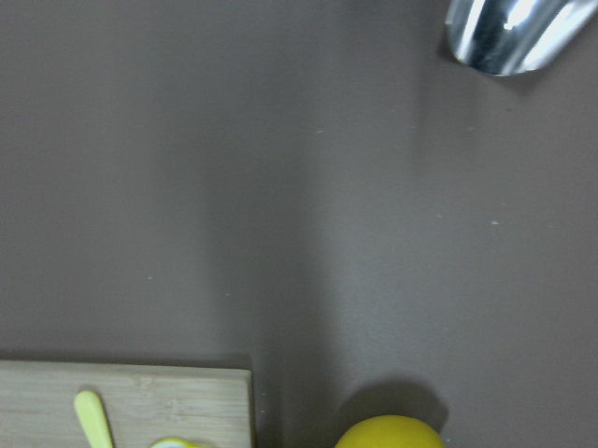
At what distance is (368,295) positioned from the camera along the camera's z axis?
33.5cm

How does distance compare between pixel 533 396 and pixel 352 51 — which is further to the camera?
pixel 533 396

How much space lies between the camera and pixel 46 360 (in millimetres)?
382

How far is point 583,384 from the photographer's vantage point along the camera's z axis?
32.6cm

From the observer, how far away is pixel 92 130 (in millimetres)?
342

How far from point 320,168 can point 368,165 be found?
0.035 m

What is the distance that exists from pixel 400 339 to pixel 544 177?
15.8 centimetres

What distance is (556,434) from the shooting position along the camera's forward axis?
335 millimetres

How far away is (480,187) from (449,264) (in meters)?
0.061

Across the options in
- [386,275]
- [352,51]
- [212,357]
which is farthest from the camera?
[212,357]

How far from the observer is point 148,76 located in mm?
329

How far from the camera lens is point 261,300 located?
34.7cm

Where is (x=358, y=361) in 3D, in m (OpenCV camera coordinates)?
(0.046, 0.111, 0.345)

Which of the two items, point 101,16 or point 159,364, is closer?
point 101,16

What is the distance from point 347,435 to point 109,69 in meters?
0.341

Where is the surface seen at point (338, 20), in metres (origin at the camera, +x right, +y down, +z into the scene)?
(0.027, -0.142, 0.303)

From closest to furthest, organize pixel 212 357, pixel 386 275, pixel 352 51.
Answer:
pixel 352 51 → pixel 386 275 → pixel 212 357

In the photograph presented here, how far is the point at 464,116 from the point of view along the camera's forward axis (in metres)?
0.303

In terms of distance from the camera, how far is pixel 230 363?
36.0 centimetres

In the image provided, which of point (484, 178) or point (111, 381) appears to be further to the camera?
point (111, 381)

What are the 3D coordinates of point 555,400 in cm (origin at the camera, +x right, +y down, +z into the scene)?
(19.6, 13.7, 33.1)

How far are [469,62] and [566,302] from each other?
188mm

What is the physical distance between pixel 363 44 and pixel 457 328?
221 millimetres
